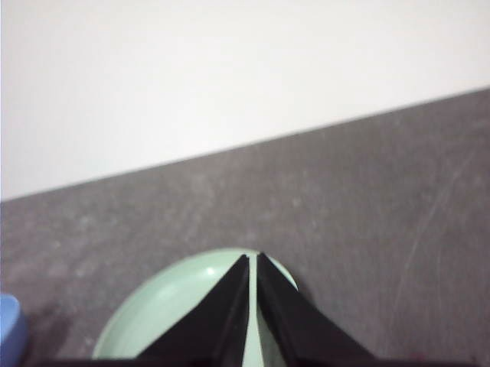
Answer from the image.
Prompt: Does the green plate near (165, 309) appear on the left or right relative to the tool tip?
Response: Left.

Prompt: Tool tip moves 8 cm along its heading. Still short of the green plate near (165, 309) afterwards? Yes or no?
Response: Yes.

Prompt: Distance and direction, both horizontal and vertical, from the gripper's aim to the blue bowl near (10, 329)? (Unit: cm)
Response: Left: 23.9 cm, down: 18.6 cm.

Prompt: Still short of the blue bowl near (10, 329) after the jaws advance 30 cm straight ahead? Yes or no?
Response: No.

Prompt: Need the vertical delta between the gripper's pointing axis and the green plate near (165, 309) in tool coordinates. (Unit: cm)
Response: Down: 19.5 cm.

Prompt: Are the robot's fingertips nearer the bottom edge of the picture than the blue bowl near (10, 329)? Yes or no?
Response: No.

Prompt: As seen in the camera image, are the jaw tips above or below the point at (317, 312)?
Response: Above.

